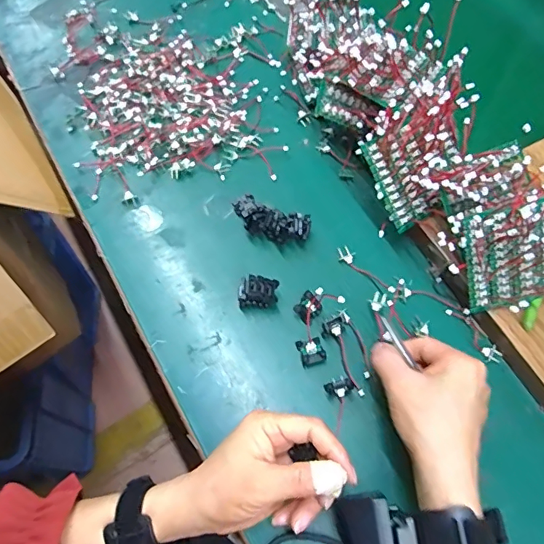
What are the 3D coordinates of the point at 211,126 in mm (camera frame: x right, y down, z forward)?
(-63, -147, 495)

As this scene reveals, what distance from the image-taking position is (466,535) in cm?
27.3

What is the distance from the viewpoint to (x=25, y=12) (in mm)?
582

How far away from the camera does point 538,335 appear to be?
393mm

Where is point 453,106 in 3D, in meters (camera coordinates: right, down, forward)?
(0.148, -0.135, 0.405)

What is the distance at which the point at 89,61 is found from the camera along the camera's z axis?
0.54 meters

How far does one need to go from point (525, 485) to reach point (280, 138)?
379 mm

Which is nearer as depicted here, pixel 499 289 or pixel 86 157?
pixel 499 289

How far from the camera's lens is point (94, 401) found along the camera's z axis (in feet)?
3.55

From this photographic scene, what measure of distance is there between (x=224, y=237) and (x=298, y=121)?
15.5 cm

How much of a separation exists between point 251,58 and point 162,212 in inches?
8.48

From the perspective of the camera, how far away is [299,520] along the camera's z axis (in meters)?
0.31

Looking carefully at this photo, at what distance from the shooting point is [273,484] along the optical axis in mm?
298

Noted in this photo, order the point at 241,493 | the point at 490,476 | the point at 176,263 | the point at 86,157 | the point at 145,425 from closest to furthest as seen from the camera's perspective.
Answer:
1. the point at 241,493
2. the point at 490,476
3. the point at 176,263
4. the point at 86,157
5. the point at 145,425

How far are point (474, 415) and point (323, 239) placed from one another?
20.7cm

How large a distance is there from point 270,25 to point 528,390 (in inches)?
18.68

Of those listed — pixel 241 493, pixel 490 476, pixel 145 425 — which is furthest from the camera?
pixel 145 425

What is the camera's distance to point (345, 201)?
0.48m

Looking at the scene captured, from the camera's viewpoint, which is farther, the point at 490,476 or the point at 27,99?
the point at 27,99

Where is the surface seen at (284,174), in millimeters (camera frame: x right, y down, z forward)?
(12, -96, 485)

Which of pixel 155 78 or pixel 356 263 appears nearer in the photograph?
pixel 356 263

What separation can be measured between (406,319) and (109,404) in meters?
0.88

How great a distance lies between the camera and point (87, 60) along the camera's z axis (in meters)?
0.55
